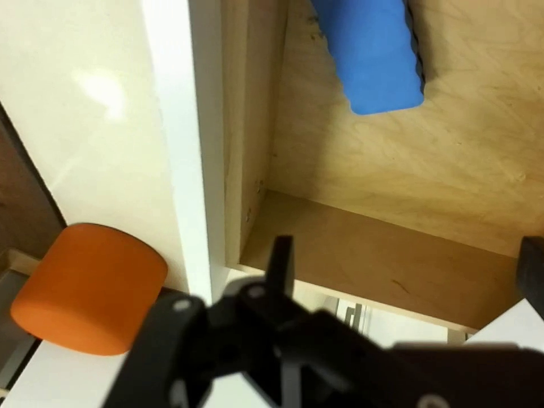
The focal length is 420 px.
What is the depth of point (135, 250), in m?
2.00
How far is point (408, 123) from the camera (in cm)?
33.3
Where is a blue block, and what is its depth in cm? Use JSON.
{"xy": [365, 26], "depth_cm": 25.0}
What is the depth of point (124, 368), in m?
0.09
